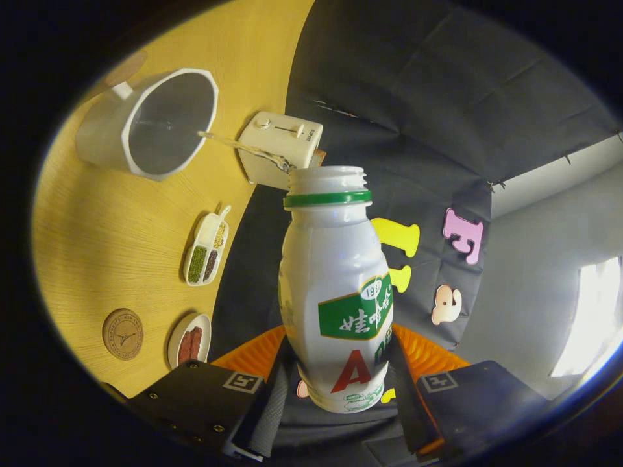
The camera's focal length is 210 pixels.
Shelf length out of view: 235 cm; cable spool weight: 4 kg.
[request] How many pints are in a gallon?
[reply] There are 8 pints in a gallon.
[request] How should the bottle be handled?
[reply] Keep it upright and grip gently
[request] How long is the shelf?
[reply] 235 cm
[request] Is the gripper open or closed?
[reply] Closed around a bottle
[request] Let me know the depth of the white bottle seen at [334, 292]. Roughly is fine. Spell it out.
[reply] eight centimetres
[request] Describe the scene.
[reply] A gripper with orange and black fingers holds a white bottle with green and red markings. Behind it, a wooden surface holds a white pot-like container, a cream toaster, a divided dish, a bowl and a round brown disc. Colorful letter shapes lie against a dark backdrop.
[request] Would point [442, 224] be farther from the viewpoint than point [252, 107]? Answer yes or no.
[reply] yes
